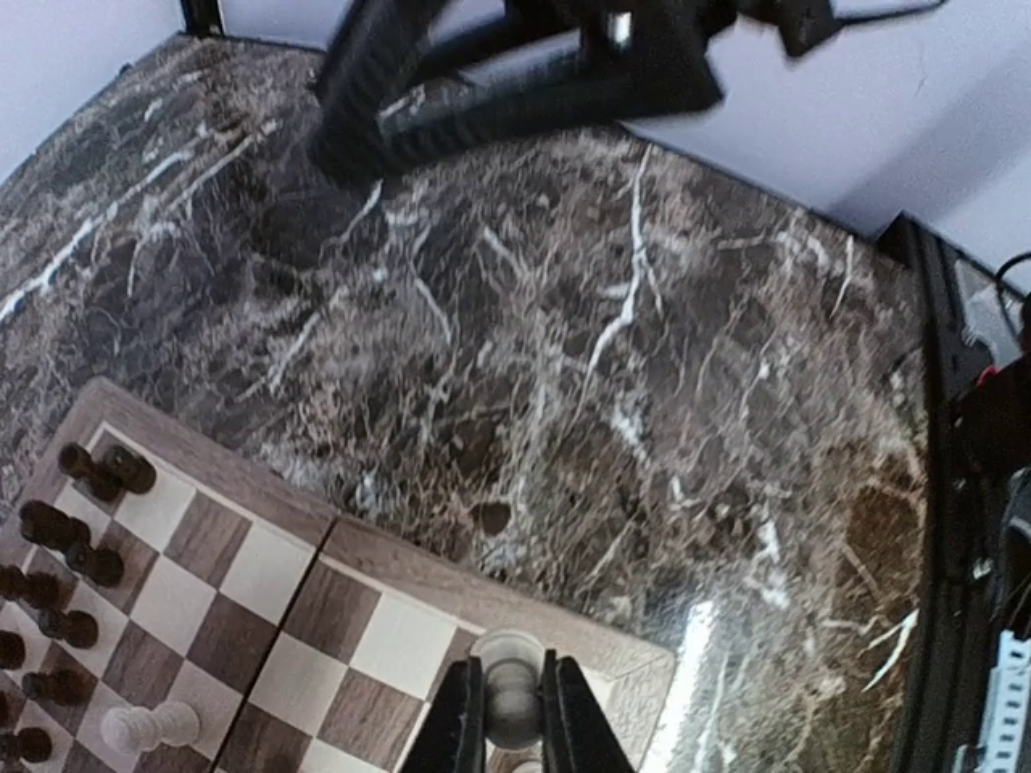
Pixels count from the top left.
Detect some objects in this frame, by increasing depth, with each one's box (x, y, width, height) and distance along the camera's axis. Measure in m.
- dark brown chess piece: [19, 501, 71, 51]; 0.153 m
- dark brown chess piece: [39, 610, 59, 39]; 0.154 m
- dark brown chess piece: [58, 443, 64, 59]; 0.167 m
- dark brown chess piece: [64, 543, 60, 45]; 0.168 m
- wooden chessboard: [0, 380, 673, 393]; 0.179 m
- dark brown chess piece: [100, 444, 56, 50]; 0.183 m

